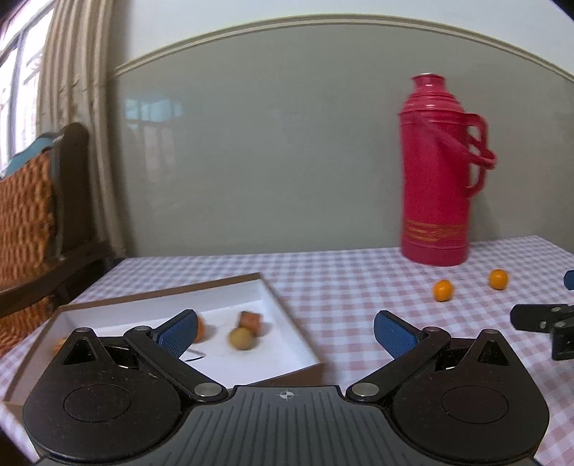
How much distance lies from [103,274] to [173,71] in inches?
22.04

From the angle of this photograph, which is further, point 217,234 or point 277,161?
point 217,234

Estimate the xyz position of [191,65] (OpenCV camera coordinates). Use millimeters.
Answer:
(-235, -450, 518)

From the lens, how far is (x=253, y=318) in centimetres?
31.1

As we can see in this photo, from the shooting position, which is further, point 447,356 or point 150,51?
point 150,51

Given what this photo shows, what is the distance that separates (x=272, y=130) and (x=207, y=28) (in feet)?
1.168

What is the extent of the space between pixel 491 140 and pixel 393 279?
1.528ft

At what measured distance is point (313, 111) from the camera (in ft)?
1.742

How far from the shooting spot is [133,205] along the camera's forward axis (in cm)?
64.7

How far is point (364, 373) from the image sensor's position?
0.239 meters

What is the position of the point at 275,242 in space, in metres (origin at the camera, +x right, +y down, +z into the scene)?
(-0.027, -0.011, 0.632)

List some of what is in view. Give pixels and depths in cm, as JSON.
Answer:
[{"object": "tall red thermos flask", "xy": [438, 172], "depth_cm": 40.6}, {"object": "yellowish fruit", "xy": [241, 338], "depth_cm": 28.5}, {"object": "white floor", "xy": [287, 323], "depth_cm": 28.4}]

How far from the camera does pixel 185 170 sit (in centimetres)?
60.3

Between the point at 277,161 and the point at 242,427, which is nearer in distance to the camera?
the point at 242,427

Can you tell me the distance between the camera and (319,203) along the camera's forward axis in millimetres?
593

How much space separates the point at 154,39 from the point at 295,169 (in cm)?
57.1

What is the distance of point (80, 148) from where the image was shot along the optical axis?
0.515m

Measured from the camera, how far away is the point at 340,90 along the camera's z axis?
508mm
